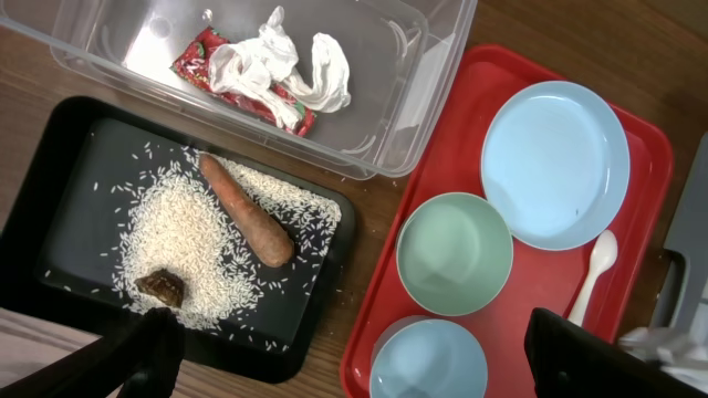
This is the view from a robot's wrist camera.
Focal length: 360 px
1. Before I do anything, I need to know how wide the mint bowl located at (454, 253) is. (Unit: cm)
12.1 cm
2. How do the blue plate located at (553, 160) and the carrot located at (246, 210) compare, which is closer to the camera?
the carrot
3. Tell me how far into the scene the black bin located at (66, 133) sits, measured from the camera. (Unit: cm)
31.3 cm
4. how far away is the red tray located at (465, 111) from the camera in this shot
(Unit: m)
0.388 m
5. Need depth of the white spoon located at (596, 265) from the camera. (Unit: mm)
414 mm
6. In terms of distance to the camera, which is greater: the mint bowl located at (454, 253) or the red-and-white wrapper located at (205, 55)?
the mint bowl
